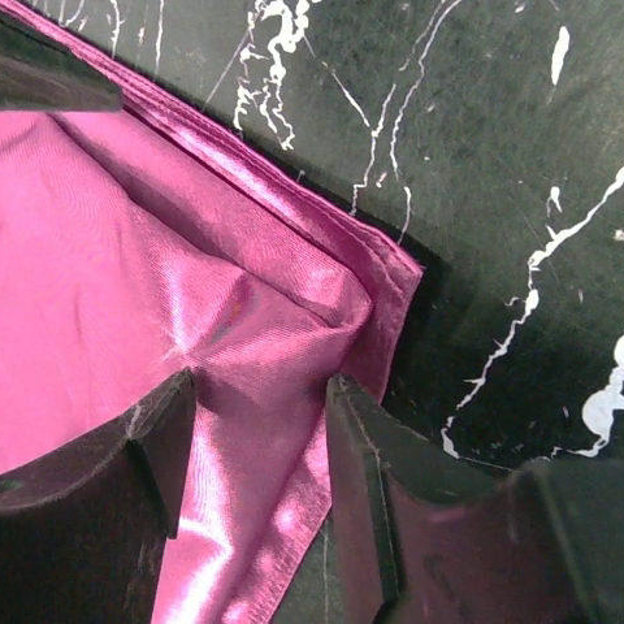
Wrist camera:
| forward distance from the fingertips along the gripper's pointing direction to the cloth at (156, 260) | 5 centimetres |
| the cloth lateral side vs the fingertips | Left |
